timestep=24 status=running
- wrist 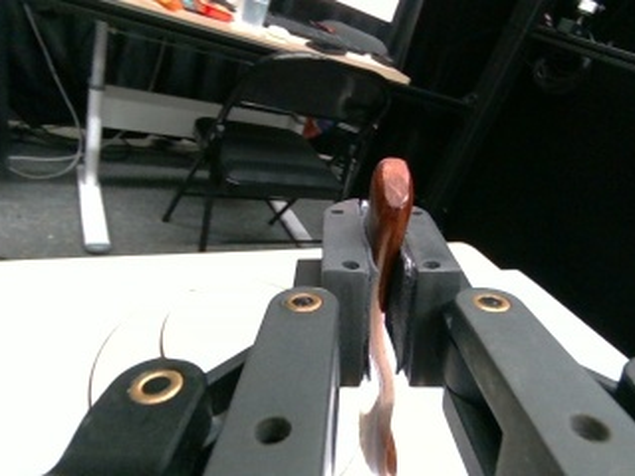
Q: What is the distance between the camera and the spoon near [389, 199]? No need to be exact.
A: 3 in.
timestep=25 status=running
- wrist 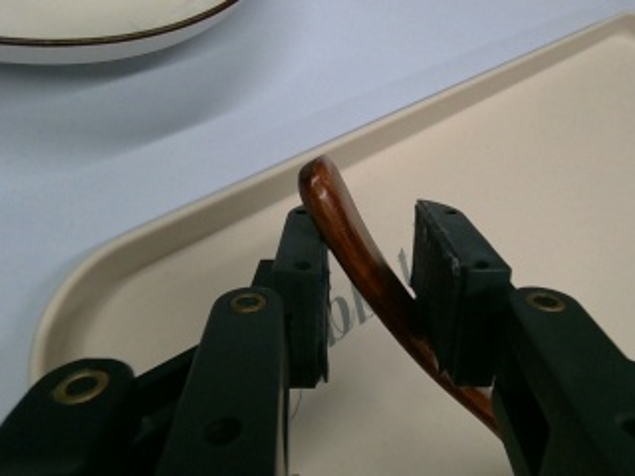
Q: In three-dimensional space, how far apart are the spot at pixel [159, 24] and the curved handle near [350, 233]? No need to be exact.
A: 4 in.
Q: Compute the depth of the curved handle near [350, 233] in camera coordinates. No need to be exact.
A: 4 in.
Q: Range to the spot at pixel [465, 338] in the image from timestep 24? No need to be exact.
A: 3 in.
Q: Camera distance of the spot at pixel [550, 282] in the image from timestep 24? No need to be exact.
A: 48 in.
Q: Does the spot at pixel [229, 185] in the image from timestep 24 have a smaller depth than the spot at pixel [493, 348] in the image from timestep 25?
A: No.
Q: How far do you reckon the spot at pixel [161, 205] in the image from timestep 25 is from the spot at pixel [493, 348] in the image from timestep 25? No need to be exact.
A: 4 in.
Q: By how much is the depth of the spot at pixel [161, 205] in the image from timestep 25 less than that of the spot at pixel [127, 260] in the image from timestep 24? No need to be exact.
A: 12 in.
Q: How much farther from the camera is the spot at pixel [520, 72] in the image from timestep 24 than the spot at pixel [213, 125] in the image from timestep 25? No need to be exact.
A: 45 in.
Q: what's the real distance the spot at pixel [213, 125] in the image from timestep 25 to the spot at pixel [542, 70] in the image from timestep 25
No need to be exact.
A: 7 in.
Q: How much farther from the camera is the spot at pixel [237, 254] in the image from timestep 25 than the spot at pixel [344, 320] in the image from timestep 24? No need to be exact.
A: 2 in.
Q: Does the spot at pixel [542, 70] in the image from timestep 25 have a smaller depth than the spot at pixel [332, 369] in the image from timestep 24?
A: No.
